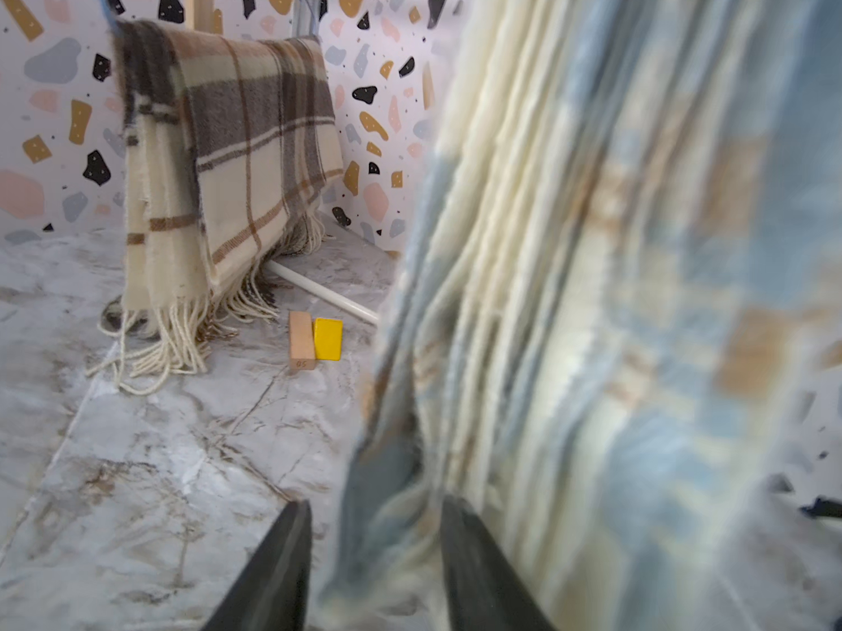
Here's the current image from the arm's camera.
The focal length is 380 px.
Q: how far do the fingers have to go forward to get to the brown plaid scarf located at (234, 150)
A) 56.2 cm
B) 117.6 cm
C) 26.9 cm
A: C
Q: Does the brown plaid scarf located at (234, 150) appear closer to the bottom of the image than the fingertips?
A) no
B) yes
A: A
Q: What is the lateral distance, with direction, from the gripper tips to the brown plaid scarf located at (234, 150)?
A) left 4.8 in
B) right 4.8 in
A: A
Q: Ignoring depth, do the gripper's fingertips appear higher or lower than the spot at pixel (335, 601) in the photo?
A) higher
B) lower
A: A
